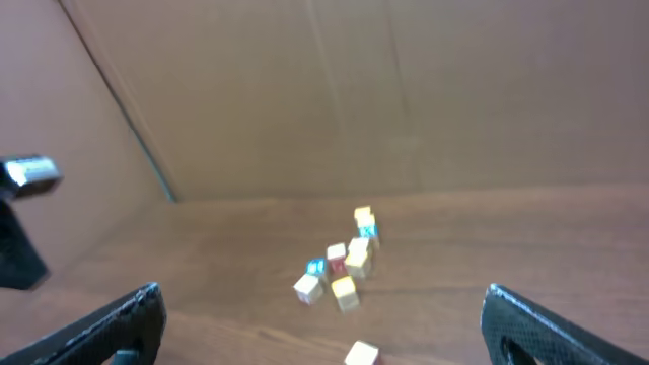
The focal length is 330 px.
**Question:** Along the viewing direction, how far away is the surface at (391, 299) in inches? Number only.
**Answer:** 18.8

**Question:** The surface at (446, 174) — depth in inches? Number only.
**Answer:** 26.1

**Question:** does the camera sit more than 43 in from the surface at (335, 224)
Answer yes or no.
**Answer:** no

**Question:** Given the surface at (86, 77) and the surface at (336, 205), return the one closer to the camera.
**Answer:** surface at (336, 205)

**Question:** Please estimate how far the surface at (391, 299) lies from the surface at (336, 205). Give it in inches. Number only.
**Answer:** 12.1

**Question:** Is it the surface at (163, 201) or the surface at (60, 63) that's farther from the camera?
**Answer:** surface at (163, 201)

